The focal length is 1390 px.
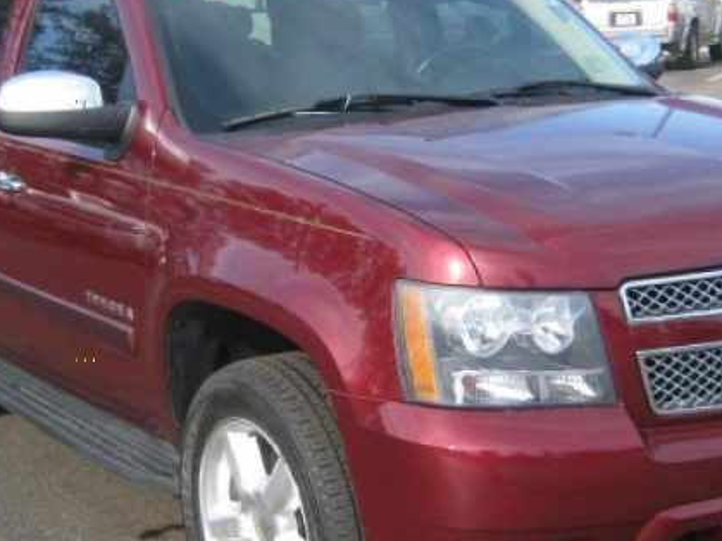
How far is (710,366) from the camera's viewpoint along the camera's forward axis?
9.92 feet

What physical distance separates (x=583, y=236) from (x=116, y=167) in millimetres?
1569

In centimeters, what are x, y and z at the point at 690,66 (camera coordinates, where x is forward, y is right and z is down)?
(2573, 613, -381)

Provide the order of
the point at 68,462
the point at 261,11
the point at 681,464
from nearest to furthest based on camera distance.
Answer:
the point at 681,464
the point at 261,11
the point at 68,462

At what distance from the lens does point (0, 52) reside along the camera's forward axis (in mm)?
4883

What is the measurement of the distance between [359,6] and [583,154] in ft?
3.86

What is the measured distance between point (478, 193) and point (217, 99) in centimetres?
108

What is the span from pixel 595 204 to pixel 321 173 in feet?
2.22

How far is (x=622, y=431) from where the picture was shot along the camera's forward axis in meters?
2.92

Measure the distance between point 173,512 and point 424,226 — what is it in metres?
2.09

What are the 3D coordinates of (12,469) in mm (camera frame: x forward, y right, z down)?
(5251, -1295, 741)

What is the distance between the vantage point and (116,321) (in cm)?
408

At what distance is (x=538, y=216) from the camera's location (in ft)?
10.1

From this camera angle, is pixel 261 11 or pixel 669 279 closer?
pixel 669 279

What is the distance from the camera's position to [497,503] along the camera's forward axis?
2.88m

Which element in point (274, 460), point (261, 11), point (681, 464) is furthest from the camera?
point (261, 11)

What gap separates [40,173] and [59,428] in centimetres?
81

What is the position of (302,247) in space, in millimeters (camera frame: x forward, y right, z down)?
(3265, -136, -54)

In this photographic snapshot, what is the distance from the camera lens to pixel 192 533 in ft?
12.3

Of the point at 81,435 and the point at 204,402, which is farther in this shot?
the point at 81,435

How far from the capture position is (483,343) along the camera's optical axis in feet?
9.69

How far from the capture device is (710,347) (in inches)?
119
